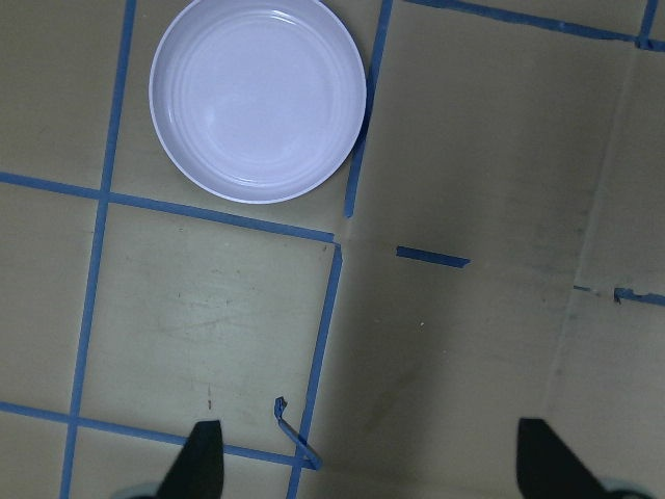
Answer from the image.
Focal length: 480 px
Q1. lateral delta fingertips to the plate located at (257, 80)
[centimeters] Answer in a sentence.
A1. The horizontal offset in the image from the tool tip to the plate located at (257, 80) is 8.7 cm left.

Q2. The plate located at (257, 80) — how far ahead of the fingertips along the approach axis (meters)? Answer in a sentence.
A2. Measured along the approach axis, the fingertips are short of the plate located at (257, 80) by 0.321 m.

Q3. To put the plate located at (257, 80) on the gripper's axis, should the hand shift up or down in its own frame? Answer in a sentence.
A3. In the end effector's frame, pointing straight at the plate located at (257, 80) requires the gripper to move up.

